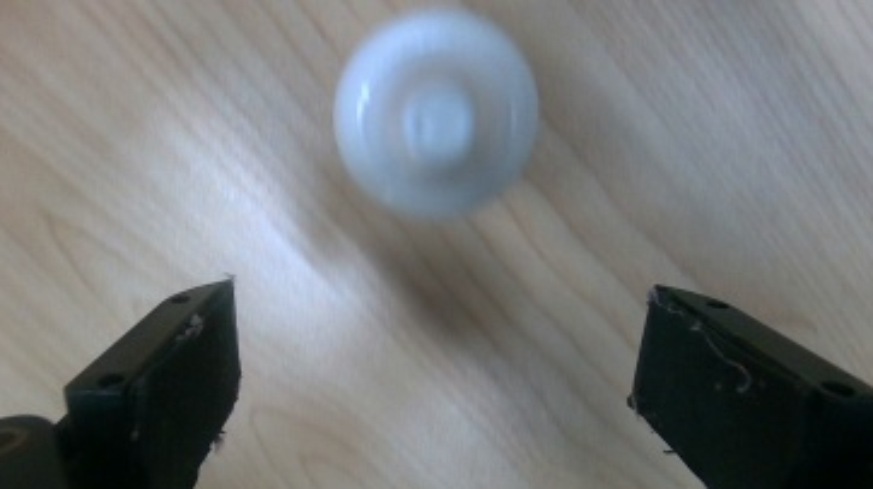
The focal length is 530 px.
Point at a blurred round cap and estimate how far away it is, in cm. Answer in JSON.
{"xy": [435, 114], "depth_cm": 12.3}
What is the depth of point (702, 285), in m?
0.132
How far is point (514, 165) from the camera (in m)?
0.126
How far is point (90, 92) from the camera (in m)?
0.128
